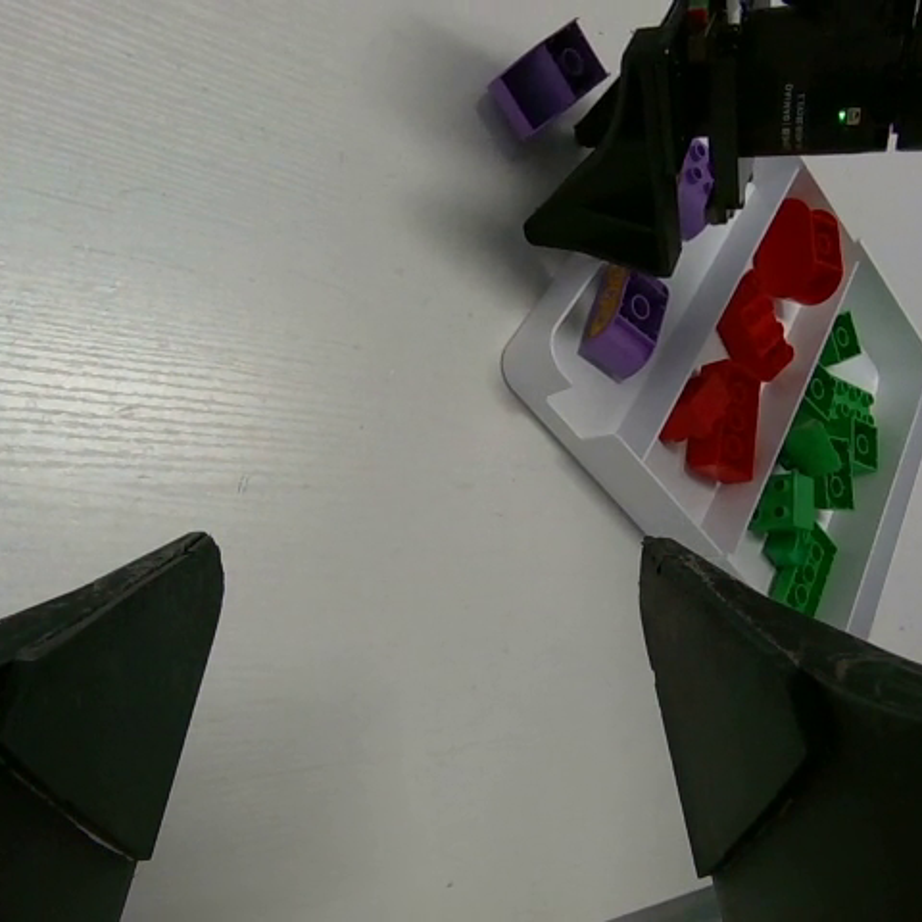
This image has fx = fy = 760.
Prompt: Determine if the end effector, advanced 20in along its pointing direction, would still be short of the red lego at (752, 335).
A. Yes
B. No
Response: B

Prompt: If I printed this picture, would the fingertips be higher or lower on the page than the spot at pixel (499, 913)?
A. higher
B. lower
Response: A

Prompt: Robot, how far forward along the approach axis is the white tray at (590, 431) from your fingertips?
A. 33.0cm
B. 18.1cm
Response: B

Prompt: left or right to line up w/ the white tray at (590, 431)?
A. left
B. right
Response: B

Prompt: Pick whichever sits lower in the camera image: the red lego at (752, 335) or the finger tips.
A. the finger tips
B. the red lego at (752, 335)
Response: A

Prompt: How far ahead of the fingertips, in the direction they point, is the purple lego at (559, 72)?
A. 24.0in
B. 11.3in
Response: B

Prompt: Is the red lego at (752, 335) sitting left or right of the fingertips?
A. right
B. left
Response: A

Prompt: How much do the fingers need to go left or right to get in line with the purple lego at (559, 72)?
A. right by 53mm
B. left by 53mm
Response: A

